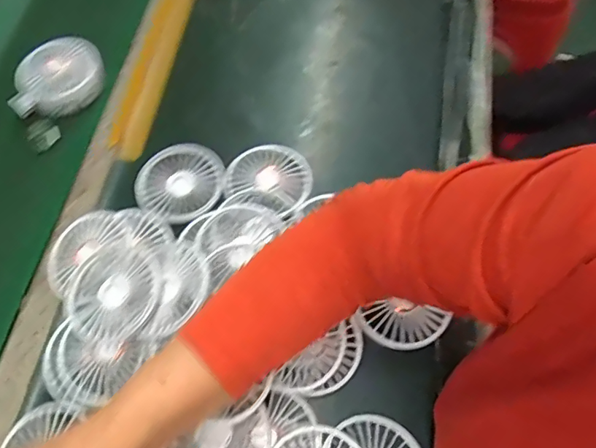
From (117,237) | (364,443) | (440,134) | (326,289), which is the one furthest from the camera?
(440,134)

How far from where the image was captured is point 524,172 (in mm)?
264

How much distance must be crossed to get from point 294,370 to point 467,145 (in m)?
0.31

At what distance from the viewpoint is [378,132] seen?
0.59 m

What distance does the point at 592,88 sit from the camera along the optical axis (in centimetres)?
84.1

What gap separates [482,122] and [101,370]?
0.47 metres

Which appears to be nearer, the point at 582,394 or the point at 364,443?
the point at 582,394

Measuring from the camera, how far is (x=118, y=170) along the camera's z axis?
524 mm

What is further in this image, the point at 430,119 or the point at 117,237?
the point at 430,119

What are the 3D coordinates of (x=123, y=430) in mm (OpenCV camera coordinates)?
(-97, 114, 266)

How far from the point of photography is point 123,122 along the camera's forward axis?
54.9 cm

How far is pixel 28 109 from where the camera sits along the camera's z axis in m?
0.55

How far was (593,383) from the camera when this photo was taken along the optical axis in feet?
0.71

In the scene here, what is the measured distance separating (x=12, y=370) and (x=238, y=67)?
40.8cm

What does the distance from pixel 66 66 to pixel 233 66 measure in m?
0.20

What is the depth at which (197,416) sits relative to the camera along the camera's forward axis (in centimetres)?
29.1

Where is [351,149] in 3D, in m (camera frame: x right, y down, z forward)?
(0.062, -0.087, 0.584)

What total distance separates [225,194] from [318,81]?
0.633ft

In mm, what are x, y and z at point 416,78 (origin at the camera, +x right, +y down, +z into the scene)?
(143, -178, 616)

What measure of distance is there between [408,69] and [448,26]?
0.09 m

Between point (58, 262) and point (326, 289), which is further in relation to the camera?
point (58, 262)

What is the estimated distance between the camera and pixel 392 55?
2.073ft

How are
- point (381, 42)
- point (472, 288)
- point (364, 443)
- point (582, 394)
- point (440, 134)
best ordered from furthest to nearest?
point (381, 42), point (440, 134), point (364, 443), point (472, 288), point (582, 394)
